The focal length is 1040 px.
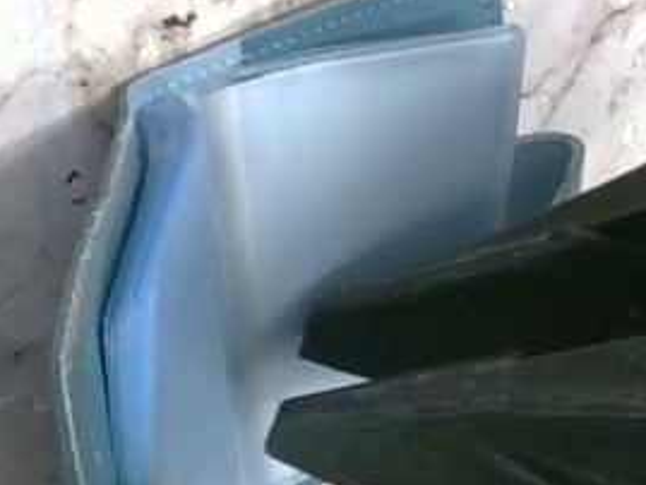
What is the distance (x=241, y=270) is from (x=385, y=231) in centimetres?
3.2

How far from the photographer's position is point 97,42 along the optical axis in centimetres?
16.4

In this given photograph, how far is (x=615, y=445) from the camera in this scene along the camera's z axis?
0.542ft

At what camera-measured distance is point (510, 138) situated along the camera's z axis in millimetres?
224

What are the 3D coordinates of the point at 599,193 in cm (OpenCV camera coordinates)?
(4.8, -0.8, 19.4)

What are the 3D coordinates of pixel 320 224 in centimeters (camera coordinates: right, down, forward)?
(-0.1, -0.3, 20.6)

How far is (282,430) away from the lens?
0.182 m

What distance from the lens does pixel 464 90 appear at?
212 mm

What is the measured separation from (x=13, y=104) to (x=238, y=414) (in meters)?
0.084

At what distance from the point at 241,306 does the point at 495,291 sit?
4.8cm

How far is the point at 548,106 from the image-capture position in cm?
27.1

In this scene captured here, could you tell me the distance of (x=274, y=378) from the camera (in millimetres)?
215

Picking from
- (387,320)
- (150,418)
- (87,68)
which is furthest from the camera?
(387,320)

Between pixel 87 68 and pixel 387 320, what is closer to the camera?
pixel 87 68

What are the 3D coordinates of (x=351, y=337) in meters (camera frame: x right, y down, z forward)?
(0.005, 0.019, 0.208)

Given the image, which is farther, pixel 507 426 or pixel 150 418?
pixel 507 426

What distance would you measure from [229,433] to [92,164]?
2.49 inches

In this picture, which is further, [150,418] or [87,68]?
[87,68]

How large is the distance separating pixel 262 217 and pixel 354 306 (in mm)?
25

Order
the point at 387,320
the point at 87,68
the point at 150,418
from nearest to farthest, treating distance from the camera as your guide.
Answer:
the point at 150,418 → the point at 87,68 → the point at 387,320

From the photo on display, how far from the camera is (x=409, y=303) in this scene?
0.660 feet

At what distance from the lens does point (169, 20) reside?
0.174 m
